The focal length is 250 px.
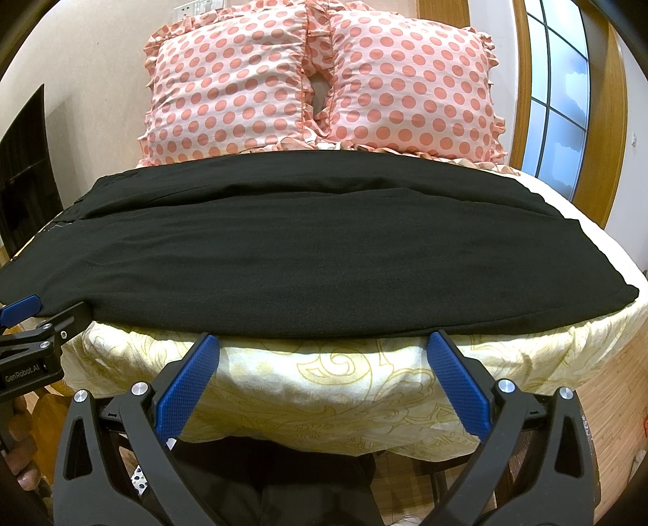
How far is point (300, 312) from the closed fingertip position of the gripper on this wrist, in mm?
20

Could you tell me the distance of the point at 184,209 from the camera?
23.4 cm

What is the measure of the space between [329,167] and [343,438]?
0.927 feet

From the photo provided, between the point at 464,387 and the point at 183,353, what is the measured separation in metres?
0.126

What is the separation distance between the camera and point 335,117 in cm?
45.8

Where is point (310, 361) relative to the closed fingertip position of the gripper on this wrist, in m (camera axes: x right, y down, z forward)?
(-0.007, 0.007, -0.024)

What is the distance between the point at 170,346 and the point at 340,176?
0.765 ft

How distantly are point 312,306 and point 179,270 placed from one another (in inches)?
3.84

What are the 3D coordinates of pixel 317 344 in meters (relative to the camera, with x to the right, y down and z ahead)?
(-0.003, 0.038, 0.111)

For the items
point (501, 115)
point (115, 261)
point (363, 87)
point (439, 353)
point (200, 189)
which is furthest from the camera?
point (501, 115)

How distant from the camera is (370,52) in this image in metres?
0.359

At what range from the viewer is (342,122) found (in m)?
0.448

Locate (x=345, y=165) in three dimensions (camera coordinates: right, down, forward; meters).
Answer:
(0.028, -0.124, 0.299)

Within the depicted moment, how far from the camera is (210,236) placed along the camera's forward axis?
0.607ft

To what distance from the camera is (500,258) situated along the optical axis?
15.2 centimetres

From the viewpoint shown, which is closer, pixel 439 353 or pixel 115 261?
pixel 439 353

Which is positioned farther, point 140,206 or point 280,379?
point 140,206

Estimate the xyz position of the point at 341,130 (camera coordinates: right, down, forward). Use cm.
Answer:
(3.6, -27.0, 45.5)

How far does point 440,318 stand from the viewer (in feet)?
0.369

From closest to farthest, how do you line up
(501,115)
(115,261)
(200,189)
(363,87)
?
(115,261)
(200,189)
(363,87)
(501,115)

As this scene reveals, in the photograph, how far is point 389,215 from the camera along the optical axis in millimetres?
200

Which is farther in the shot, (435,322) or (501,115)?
(501,115)

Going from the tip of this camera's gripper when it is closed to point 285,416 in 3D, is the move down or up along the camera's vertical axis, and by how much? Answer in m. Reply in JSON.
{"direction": "down", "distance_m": 0.039}

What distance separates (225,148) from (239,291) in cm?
45.0

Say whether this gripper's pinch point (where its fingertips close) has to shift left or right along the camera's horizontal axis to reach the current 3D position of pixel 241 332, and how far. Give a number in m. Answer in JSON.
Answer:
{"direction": "left", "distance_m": 0.041}

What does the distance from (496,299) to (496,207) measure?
0.159m

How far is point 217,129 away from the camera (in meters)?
0.440
